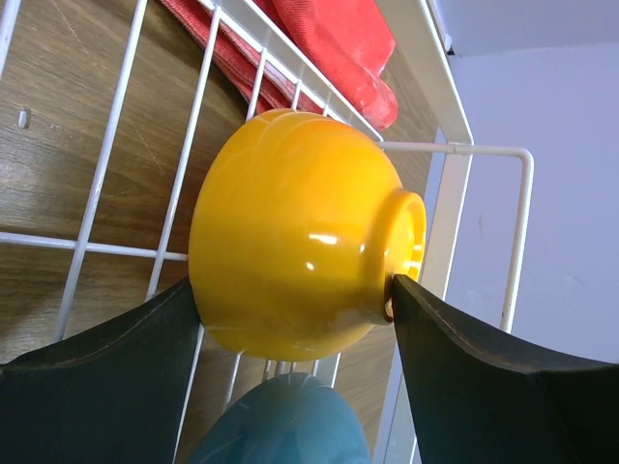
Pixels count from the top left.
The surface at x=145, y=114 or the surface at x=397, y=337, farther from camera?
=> the surface at x=145, y=114
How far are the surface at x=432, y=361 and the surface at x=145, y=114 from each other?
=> 146 millimeters
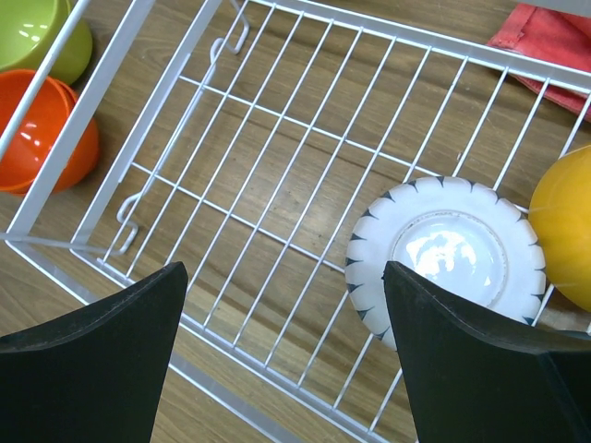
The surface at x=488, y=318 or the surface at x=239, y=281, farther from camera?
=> the surface at x=239, y=281
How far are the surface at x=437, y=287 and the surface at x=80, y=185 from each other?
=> 381 millimeters
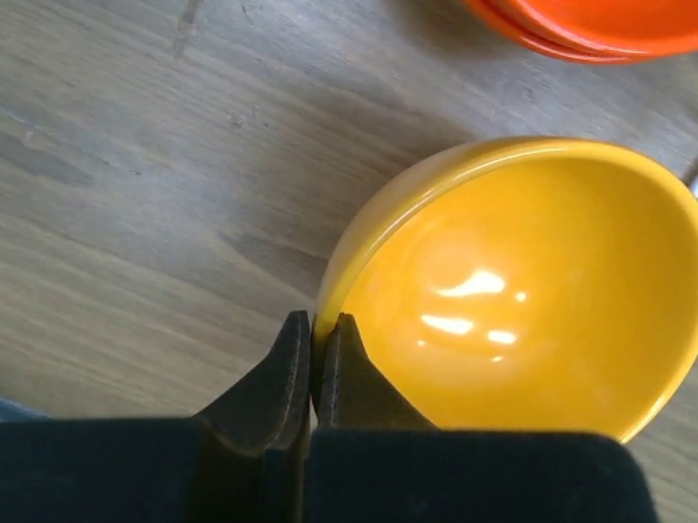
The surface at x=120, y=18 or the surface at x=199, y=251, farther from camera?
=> the surface at x=199, y=251
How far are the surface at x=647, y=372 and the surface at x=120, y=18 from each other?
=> 202 millimeters
